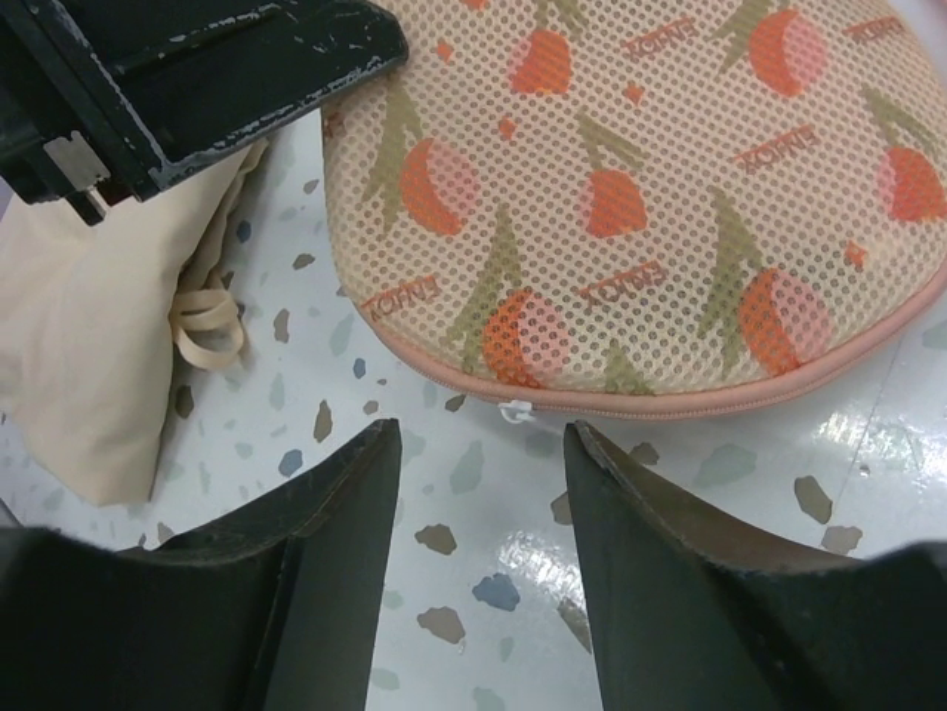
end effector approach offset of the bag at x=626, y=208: 0.051 m.
